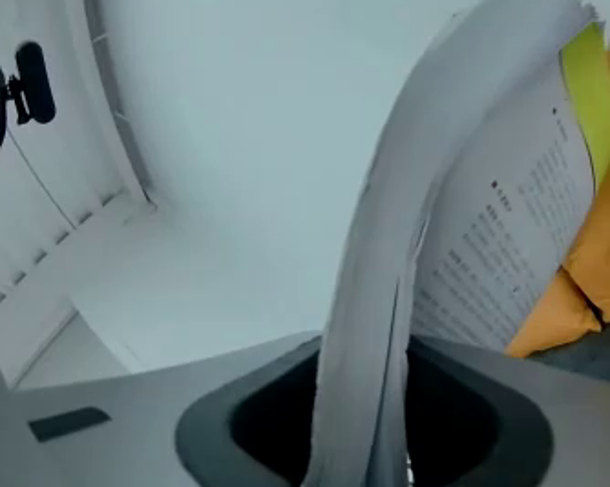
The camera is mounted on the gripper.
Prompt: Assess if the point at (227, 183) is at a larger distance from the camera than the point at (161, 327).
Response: nope

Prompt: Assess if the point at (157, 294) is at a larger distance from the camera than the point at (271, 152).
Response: yep

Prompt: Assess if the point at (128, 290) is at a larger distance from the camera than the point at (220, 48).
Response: yep

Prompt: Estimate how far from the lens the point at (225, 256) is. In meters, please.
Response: 1.77 meters

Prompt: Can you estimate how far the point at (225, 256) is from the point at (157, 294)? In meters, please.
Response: 0.53 meters

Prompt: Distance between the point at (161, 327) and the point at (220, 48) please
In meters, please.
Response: 1.55 meters

